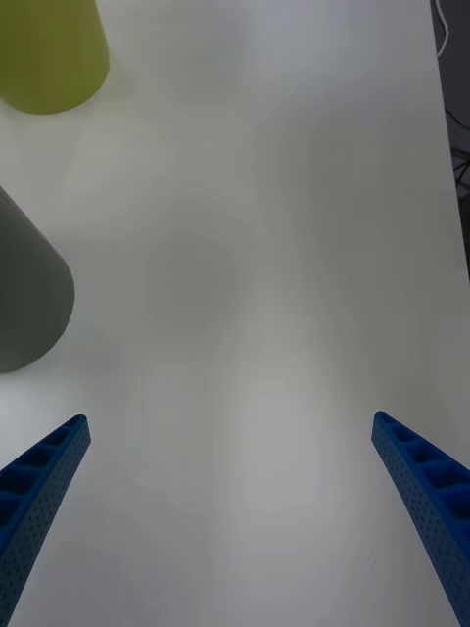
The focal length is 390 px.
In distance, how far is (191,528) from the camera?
363 millimetres

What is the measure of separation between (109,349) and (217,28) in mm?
454

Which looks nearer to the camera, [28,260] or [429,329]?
[28,260]

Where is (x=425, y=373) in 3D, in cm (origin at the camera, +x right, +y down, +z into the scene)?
(19.7, 6.0, 39.3)

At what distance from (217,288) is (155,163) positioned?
0.180 m

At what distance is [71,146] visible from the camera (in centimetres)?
47.8

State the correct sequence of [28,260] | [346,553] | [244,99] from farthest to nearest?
[244,99], [346,553], [28,260]

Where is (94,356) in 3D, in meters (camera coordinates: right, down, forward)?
(-0.148, 0.043, 0.408)

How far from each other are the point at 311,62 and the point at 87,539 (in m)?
0.612

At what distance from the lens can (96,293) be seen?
0.426m

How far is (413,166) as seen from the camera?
1.498 feet

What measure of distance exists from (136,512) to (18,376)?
0.616 ft

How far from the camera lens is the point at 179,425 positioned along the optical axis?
387 mm

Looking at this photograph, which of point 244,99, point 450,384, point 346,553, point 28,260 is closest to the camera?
point 28,260

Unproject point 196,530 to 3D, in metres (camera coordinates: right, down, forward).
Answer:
(-0.035, 0.203, 0.362)

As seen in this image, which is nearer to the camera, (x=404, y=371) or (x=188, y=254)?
(x=404, y=371)

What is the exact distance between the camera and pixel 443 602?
0.342 m

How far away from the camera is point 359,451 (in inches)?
14.80

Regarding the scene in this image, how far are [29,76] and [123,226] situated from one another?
7.82 inches

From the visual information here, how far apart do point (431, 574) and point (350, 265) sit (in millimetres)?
307

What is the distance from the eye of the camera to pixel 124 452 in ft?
1.254

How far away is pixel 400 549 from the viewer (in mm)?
353

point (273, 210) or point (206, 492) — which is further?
point (273, 210)
